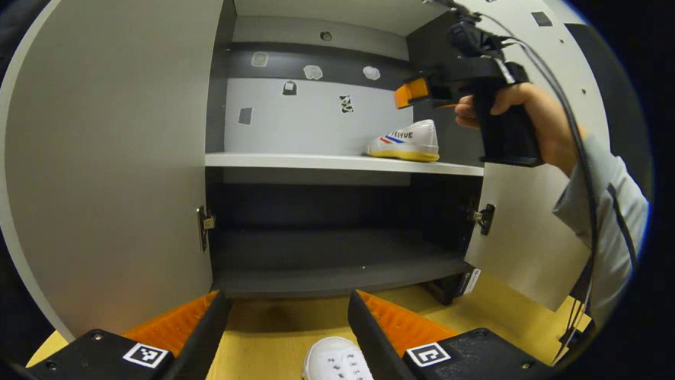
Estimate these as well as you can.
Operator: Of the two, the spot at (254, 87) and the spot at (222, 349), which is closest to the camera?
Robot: the spot at (222, 349)
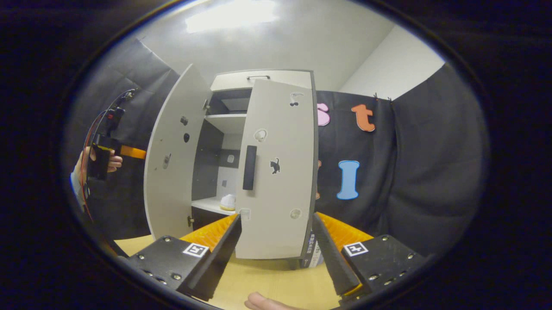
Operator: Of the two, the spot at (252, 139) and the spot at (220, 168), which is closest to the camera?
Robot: the spot at (252, 139)
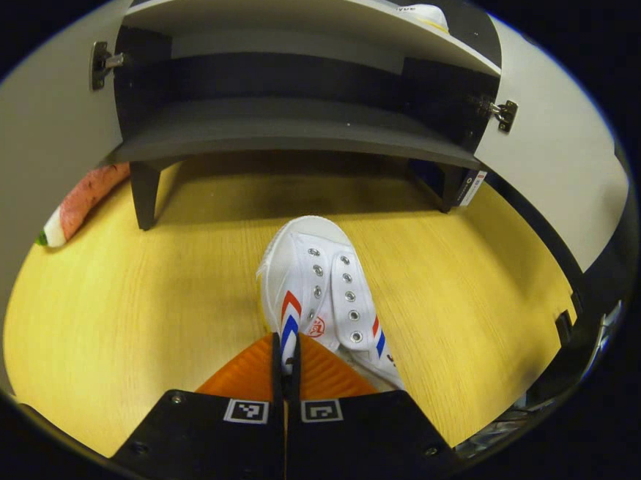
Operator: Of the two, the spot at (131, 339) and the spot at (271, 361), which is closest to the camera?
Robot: the spot at (271, 361)
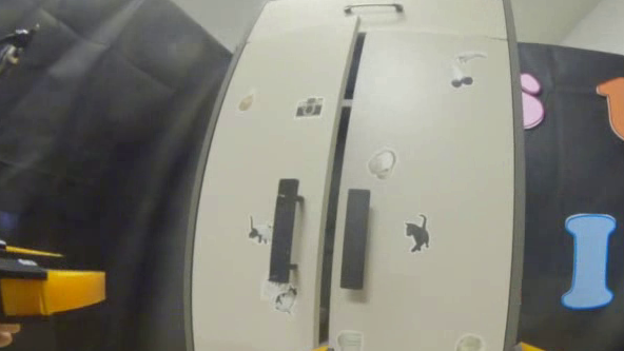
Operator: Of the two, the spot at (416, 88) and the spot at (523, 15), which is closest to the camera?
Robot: the spot at (416, 88)
